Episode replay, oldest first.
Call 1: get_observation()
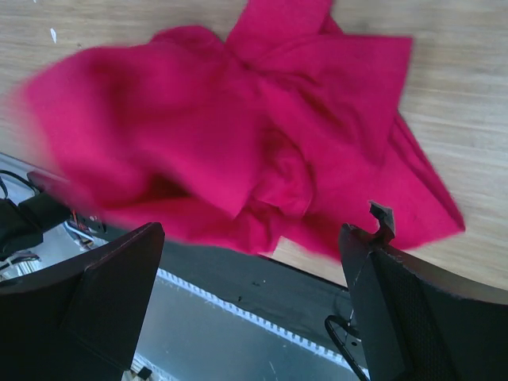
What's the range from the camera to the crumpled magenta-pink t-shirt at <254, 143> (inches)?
10.0 in from the camera.

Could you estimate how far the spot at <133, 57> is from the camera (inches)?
The depth is 8.7 in.

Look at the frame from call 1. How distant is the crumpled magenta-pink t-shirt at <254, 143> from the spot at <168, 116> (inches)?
roughly 2.8 in

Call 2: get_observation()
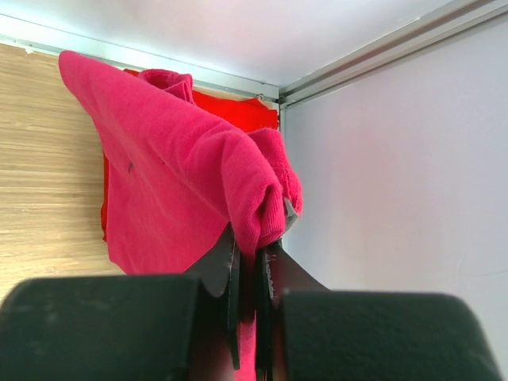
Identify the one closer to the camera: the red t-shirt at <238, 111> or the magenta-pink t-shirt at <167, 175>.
The magenta-pink t-shirt, it seems.

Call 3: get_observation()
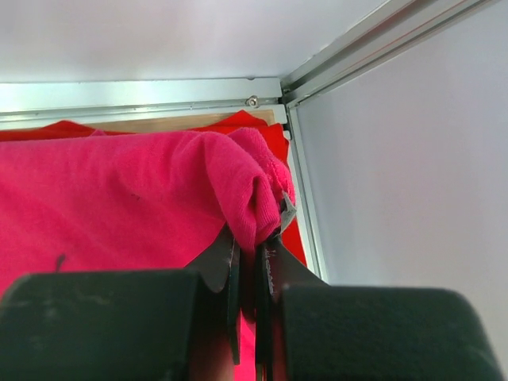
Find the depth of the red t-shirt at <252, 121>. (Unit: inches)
Roughly 11.5 in from the viewpoint.

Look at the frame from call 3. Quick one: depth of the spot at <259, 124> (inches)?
It's roughly 11.6 in from the lens.

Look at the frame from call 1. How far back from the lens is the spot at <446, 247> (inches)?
It's 10.0 in away.

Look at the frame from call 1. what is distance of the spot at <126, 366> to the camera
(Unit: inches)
4.3 in or so.

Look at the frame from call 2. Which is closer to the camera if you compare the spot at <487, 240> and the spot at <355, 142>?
Looks like the spot at <487, 240>.

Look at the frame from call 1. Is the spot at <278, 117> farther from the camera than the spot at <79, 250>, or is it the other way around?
the spot at <79, 250>

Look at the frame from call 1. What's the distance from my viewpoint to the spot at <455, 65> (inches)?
It's roughly 7.7 in from the lens.

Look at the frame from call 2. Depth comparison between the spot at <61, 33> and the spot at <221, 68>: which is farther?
The spot at <221, 68> is further away.

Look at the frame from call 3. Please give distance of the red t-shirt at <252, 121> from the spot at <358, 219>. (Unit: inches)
My estimate is 5.8 in.

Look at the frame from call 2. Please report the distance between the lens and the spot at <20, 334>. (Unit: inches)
1.2 in or so.

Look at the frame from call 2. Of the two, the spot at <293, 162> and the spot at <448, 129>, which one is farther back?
I'd go with the spot at <293, 162>.

